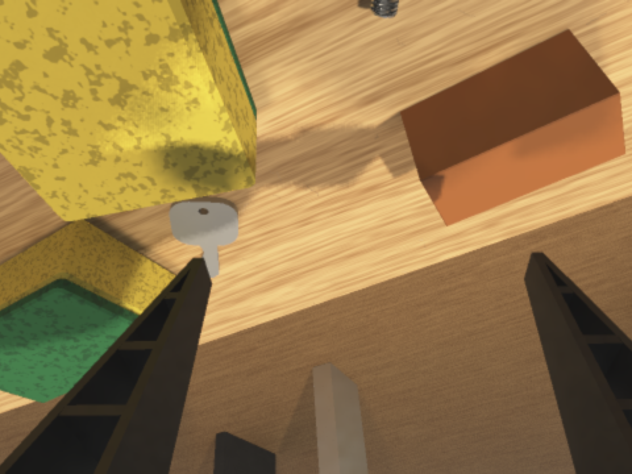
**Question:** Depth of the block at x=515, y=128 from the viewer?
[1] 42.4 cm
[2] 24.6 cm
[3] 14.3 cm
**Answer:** 3

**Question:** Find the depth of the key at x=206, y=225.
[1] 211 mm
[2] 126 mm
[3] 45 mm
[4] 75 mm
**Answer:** 1

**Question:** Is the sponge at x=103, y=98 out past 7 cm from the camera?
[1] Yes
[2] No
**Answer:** 1

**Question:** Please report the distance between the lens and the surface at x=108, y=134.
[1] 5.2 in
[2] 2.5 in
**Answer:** 1

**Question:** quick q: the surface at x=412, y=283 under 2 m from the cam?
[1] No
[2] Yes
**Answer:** 2

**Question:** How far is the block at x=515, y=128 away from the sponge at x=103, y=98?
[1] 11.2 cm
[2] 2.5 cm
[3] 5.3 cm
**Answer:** 1

